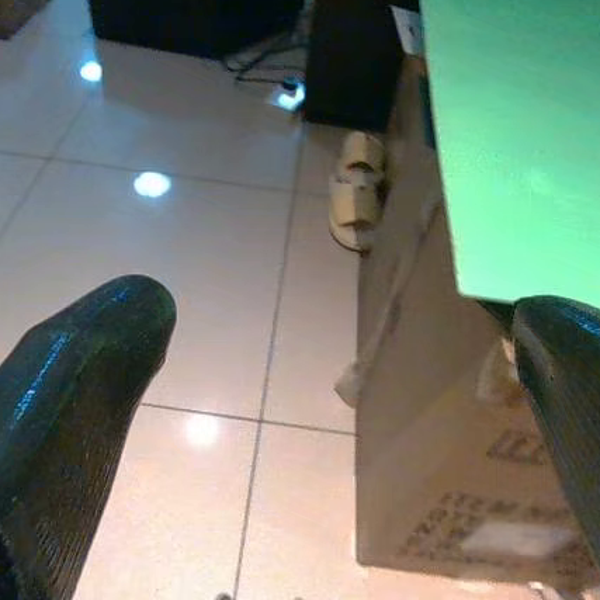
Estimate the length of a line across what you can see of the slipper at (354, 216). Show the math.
Physical size ≈ 13.3 cm
Opposite edges: (353, 249), (356, 184)
Size in the image = √((356 − 353)² + (249 − 184)²) = 65 px
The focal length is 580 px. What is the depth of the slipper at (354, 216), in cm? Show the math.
Depth = focal length × physical size ÷ size in the image = 580 × 13.3 ÷ 65 = 118.7 cm
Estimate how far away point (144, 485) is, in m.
0.803
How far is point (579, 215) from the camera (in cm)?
40.0
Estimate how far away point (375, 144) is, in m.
1.225
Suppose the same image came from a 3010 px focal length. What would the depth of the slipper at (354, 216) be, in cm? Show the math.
Depth = focal length × physical size ÷ size in the image = 3010 × 13.3 ÷ 65 = 615.9 cm
